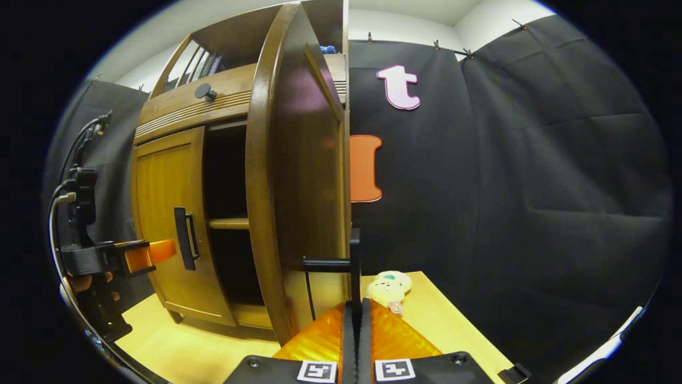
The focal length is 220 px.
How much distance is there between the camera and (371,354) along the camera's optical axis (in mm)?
64

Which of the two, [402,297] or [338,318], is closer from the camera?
[338,318]

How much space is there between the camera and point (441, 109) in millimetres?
923

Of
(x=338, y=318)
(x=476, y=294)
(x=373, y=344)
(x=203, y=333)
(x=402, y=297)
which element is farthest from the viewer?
(x=476, y=294)

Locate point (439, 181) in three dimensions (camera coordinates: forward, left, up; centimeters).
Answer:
(94.3, -46.7, 6.6)

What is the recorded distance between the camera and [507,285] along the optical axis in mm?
645

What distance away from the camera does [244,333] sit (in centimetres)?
46.3

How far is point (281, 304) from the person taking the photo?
4.60 inches

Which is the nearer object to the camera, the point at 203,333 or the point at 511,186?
the point at 203,333

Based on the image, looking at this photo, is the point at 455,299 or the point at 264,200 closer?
the point at 264,200

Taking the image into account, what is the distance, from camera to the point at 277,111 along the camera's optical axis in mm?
120

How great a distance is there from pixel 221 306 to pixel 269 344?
19.0 centimetres

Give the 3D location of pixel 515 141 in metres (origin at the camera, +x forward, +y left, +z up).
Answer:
(0.677, -0.748, 0.274)

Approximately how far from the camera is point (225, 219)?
0.423 meters

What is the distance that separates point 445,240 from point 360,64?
1130mm

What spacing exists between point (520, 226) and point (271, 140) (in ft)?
3.163

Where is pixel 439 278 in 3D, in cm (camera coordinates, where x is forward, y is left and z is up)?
(96.0, -52.1, -51.2)

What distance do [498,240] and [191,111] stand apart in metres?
1.218

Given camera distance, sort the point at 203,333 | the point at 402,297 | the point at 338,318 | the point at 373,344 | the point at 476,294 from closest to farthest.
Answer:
1. the point at 373,344
2. the point at 338,318
3. the point at 203,333
4. the point at 402,297
5. the point at 476,294

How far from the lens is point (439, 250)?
3.134 ft

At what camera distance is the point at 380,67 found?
933 mm

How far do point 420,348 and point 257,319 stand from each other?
53.0cm

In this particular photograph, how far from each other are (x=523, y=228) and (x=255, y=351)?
107.6 cm
